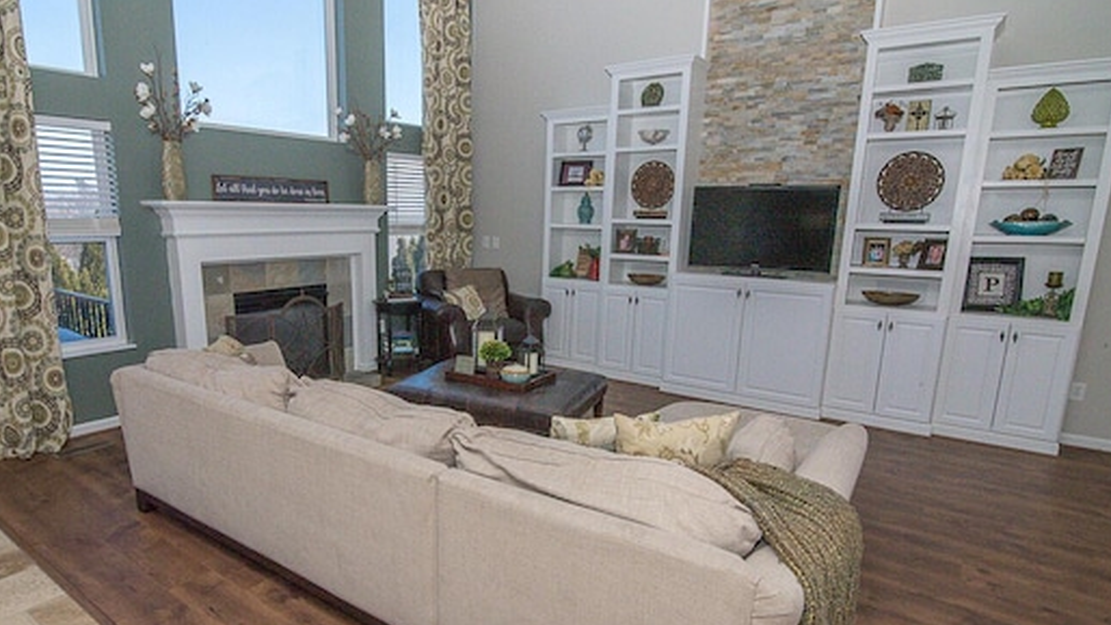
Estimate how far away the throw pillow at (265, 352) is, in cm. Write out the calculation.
Opposite edges: (244, 350), (283, 355)
Physical span ≈ 21.2 cm
Apparent span = √((283 − 244)² + (355 − 350)²) = 39 px
Focal length ≈ 630 px
Distance = focal length × physical span / apparent span = 630 × 21.2 / 39 = 342.5 cm
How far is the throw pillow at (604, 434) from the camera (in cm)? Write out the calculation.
Opposite edges: (550, 423), (659, 418)
Physical span ≈ 34.4 cm
Apparent span = √((659 − 550)² + (423 − 418)²) = 109 px
Distance = focal length × physical span / apparent span = 630 × 34.4 / 109 = 198.8 cm
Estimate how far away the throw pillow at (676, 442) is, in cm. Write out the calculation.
Opposite edges: (614, 442), (731, 438)
Physical span ≈ 35.2 cm
Apparent span = √((731 − 614)² + (442 − 438)²) = 117 px
Distance = focal length × physical span / apparent span = 630 × 35.2 / 117 = 189.5 cm
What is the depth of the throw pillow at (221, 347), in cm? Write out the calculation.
Opposite edges: (206, 346), (244, 353)
Physical span ≈ 18.8 cm
Apparent span = √((244 − 206)² + (353 − 346)²) = 39 px
Distance = focal length × physical span / apparent span = 630 × 18.8 / 39 = 303.7 cm
